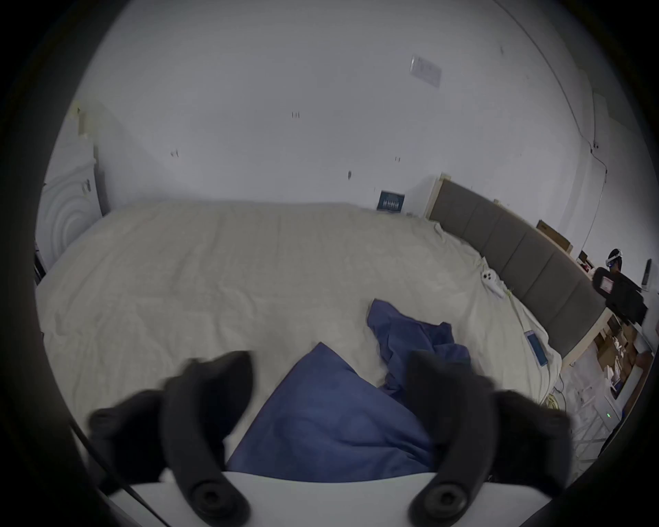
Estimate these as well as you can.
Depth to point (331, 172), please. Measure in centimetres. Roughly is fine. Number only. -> 99
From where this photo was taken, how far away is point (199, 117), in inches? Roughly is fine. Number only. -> 25
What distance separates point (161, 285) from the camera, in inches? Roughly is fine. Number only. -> 14
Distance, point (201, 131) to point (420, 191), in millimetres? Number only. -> 1350
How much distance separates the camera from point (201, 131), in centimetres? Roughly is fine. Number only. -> 69
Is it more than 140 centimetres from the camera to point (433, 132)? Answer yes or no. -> no
